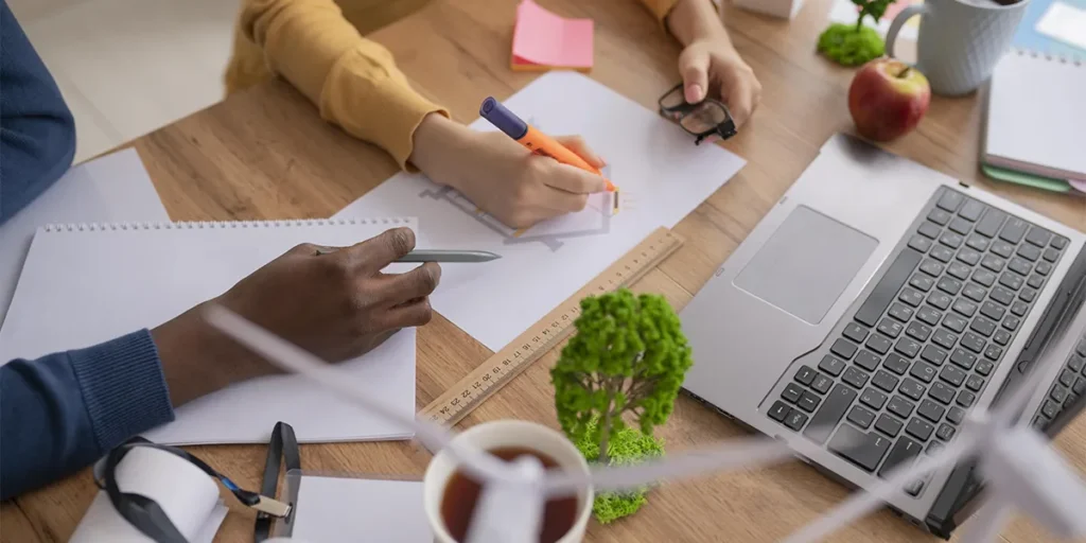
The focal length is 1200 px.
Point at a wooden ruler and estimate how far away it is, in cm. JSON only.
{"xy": [546, 331], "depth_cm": 102.8}
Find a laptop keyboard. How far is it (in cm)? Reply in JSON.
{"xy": [923, 336], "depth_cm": 101.6}
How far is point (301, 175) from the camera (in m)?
1.174
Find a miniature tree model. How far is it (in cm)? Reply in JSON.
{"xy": [620, 382], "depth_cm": 81.2}
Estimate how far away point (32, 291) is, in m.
1.052
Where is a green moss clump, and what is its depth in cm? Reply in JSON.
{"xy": [620, 456], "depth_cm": 91.3}
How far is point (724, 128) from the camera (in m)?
1.211
